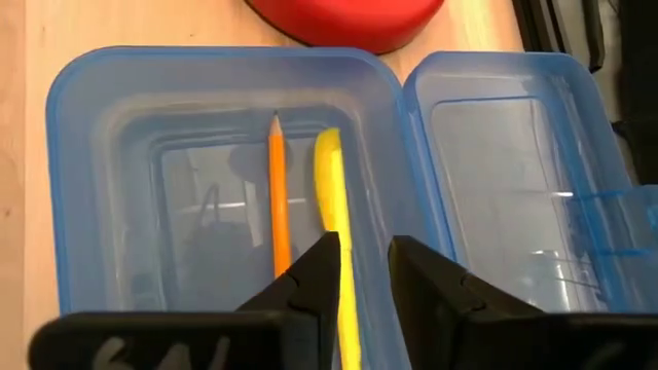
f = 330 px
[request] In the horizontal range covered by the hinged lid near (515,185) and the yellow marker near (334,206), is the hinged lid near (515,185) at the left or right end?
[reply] right
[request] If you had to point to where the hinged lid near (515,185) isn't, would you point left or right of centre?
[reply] left
